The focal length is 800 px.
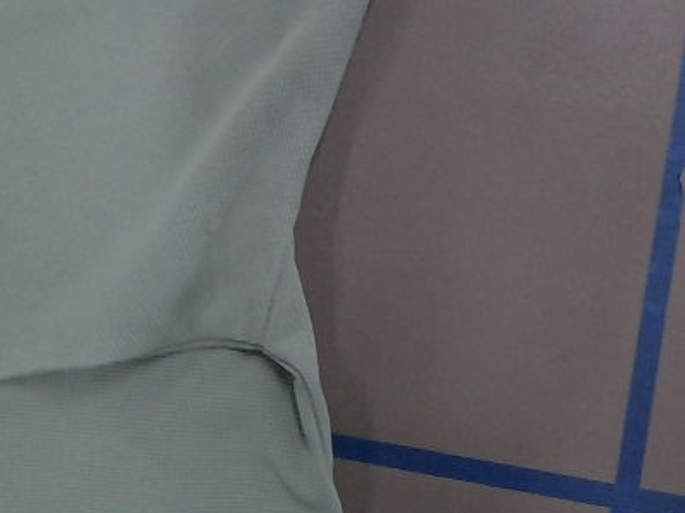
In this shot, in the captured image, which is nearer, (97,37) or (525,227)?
(525,227)

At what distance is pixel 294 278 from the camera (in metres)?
0.344

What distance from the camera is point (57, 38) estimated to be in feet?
1.183

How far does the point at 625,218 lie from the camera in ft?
1.067

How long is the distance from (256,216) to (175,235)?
0.036 metres

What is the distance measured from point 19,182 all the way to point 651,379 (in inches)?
11.08

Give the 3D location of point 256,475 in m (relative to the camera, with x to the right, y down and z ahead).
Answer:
(-0.035, 0.091, 0.341)

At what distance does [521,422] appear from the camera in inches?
12.95

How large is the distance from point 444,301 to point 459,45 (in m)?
0.110

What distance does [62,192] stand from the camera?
0.355 meters

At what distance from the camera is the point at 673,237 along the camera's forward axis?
0.322 meters

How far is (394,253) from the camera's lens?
33.9 cm

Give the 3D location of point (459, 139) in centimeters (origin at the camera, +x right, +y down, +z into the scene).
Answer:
(5.0, -5.0, 33.7)

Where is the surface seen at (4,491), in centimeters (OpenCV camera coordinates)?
(-14.1, 9.8, 35.4)

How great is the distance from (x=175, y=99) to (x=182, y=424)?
0.139 m

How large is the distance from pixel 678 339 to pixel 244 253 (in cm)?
18.5

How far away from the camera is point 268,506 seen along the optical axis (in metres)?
0.341

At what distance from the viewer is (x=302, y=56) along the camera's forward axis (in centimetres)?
34.6

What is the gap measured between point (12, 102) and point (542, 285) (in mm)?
244

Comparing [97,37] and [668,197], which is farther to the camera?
[97,37]
